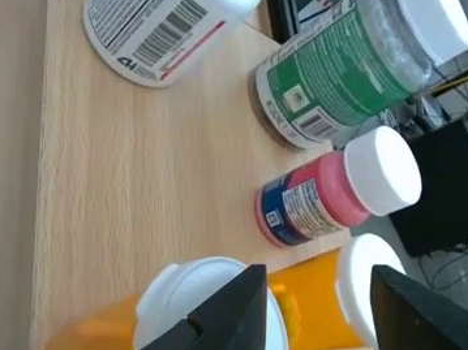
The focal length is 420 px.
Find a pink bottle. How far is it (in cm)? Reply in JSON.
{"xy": [357, 184], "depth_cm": 18.2}
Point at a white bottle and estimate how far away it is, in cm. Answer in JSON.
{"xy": [160, 14], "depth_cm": 16.0}
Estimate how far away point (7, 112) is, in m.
0.19
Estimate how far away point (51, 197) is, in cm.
14.8
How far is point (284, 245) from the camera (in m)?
0.22
